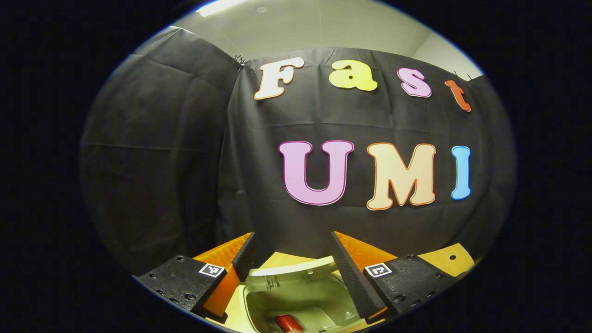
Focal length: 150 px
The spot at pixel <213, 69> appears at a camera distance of 0.489 meters.
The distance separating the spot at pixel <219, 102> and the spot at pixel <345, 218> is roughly 0.876 meters.
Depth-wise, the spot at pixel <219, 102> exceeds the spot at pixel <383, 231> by 0.127 meters.
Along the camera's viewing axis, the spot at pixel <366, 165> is 0.521 meters out.
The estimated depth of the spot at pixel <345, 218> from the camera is 0.547 meters.
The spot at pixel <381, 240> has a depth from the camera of 0.500 meters.
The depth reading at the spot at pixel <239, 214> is 0.713 meters.
